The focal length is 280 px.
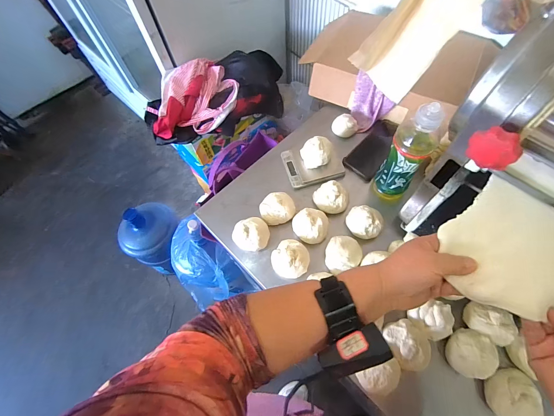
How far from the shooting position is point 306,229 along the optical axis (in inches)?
21.59

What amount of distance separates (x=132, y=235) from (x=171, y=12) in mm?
779

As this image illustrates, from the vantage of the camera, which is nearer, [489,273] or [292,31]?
[489,273]

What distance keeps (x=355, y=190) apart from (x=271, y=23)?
35.44 inches

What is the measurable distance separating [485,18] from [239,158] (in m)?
0.670

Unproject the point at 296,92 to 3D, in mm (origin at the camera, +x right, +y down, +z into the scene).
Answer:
(72, -420, 1009)

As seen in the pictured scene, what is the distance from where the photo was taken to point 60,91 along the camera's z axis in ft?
6.979

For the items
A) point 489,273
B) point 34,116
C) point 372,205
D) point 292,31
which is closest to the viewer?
point 489,273

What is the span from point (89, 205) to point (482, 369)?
5.936ft

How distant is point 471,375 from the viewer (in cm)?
42.9

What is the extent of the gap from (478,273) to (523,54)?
22.6cm

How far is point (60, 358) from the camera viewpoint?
1.313m

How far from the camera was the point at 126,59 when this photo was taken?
52.91 inches

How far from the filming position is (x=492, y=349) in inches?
17.23

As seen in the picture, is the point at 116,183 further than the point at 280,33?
Yes

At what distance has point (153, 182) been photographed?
1699 mm

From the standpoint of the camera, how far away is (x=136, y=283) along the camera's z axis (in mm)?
1396

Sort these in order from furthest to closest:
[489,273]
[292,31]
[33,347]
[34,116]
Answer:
[34,116]
[33,347]
[292,31]
[489,273]

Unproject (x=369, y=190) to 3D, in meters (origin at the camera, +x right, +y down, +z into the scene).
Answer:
(0.211, -0.039, 0.632)

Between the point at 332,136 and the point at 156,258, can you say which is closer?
the point at 332,136

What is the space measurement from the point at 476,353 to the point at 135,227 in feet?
3.584

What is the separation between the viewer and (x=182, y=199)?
1.682 meters

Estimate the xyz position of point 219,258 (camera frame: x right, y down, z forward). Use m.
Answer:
(-0.200, 0.177, 0.969)
